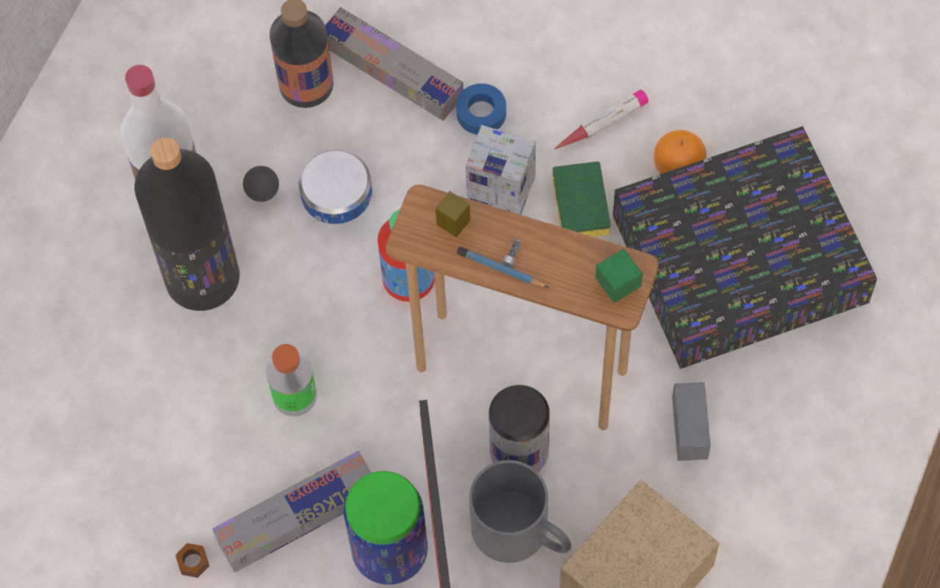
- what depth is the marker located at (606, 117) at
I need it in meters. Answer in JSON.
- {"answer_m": 2.76}
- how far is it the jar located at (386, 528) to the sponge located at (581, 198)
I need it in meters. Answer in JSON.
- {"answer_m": 0.51}
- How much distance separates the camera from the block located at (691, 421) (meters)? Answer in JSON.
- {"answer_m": 2.57}
